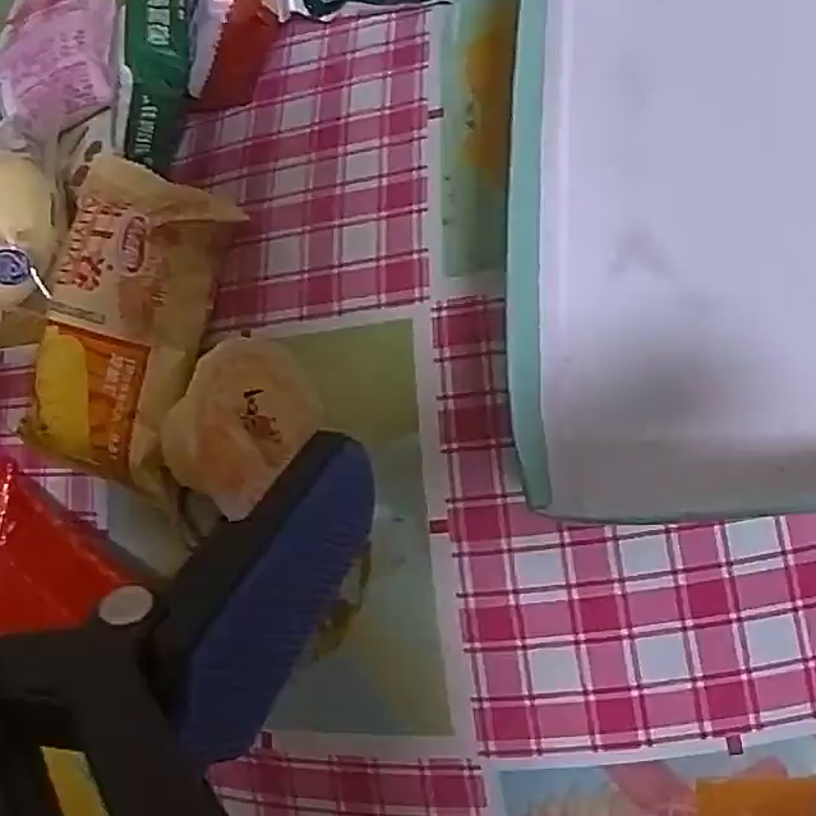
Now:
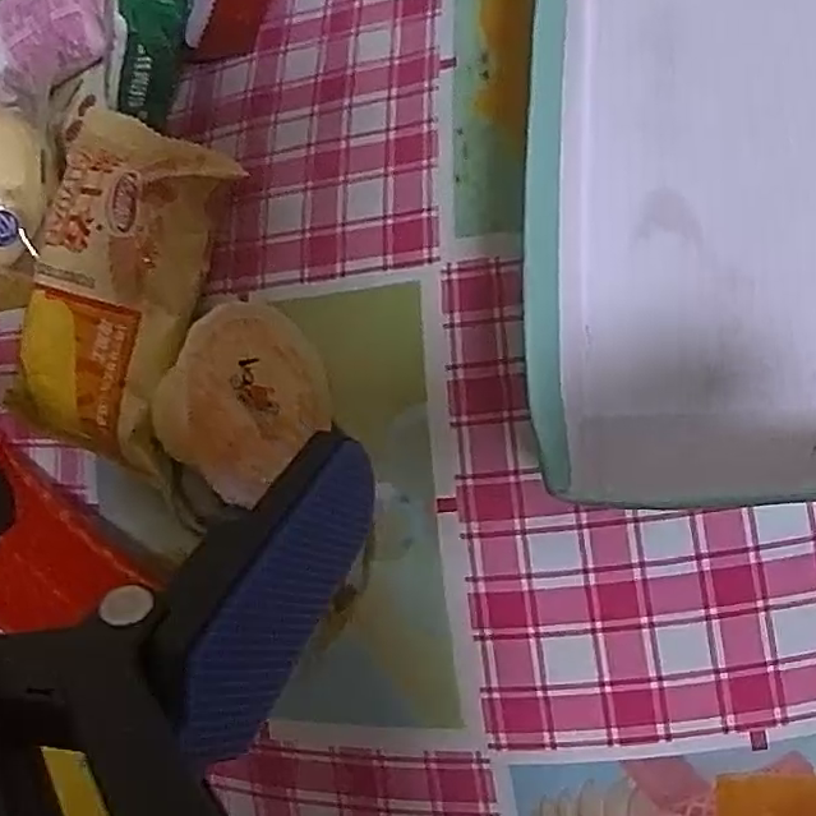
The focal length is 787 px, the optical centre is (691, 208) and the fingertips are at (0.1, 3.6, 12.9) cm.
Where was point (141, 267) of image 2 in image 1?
[149, 305]
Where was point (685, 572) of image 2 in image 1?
[662, 586]
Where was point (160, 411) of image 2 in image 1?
[169, 440]
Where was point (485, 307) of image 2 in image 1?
[473, 341]
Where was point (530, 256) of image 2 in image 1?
[512, 291]
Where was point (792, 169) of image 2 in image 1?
[757, 205]
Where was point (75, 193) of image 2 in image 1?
[86, 235]
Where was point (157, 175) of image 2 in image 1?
[163, 219]
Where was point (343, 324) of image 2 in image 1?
[340, 358]
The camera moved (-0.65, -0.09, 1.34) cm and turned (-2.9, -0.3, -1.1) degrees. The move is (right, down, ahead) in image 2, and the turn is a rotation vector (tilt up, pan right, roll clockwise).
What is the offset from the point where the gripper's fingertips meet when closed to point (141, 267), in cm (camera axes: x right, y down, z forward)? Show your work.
Match in image 1: (149, 305)
Lens distortion: too large to triangulate
Depth by eye: about 17.1 cm
Right of the camera: about -14.6 cm
Down from the camera: about 1.6 cm
From the fingertips = (right, down, depth) - fingertips = (-14.6, 1.6, 17.1) - (0.1, 3.6, 12.9) = (-14.7, -2.0, 4.2) cm
Would closing now pinch that exact spot? no
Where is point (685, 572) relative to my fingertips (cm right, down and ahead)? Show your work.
Match in image 1: (662, 586)
Lens distortion: too large to triangulate
Depth by eye: about 16.6 cm
Right of the camera: about -0.1 cm
Down from the camera: about 8.3 cm
From the fingertips = (right, down, depth) - fingertips = (-0.1, 8.3, 16.6) - (0.1, 3.6, 12.9) = (-0.2, 4.7, 3.7) cm
Would closing now pinch that exact spot? no
